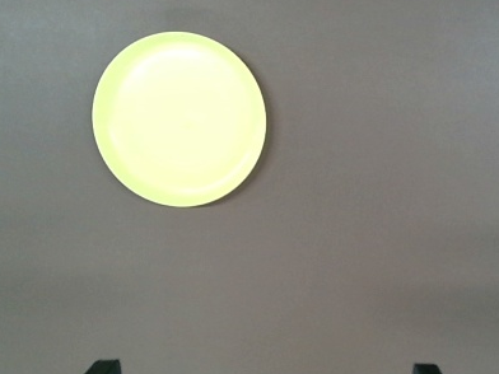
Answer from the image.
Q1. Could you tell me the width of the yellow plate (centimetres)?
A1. 18.3 cm

